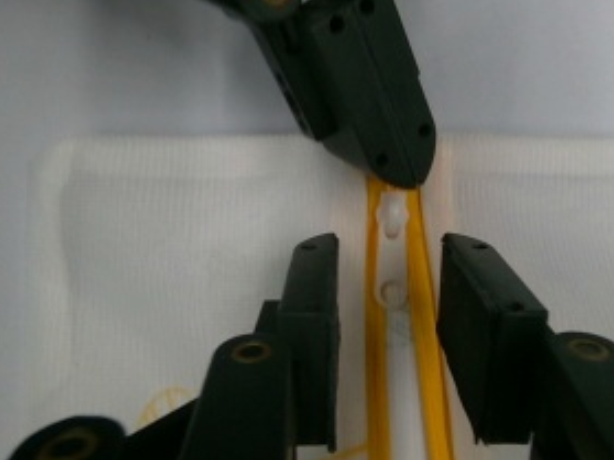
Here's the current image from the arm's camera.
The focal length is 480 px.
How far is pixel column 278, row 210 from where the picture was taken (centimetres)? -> Approximately 12.1cm.
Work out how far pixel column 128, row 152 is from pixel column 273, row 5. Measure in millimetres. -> About 61mm.
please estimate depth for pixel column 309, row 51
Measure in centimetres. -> Roughly 8.5cm from the viewpoint.
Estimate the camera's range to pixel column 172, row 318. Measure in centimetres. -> About 11.7cm.
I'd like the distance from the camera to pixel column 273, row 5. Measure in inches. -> Approximately 3.1in.
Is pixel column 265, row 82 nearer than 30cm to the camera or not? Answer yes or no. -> Yes
